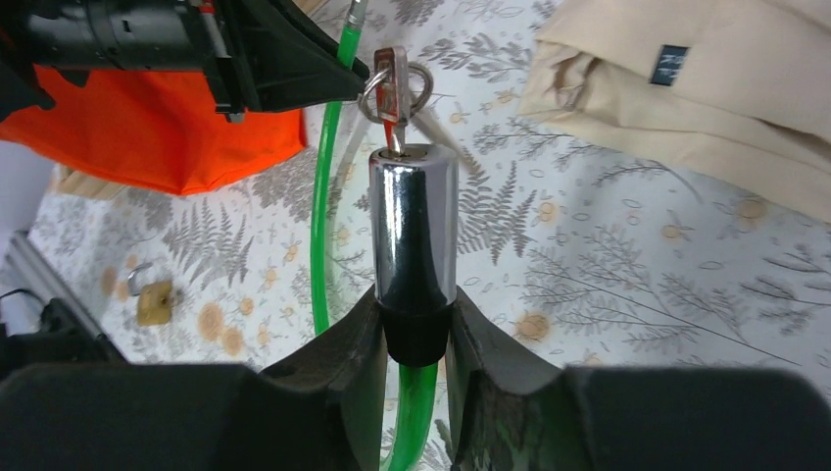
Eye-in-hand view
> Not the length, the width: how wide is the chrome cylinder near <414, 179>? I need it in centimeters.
2.2 cm
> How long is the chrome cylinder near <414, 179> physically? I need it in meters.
0.046 m
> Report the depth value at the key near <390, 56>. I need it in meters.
0.106 m
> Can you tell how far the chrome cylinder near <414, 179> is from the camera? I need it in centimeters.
10.2 cm
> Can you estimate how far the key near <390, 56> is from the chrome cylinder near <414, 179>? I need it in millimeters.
33 mm
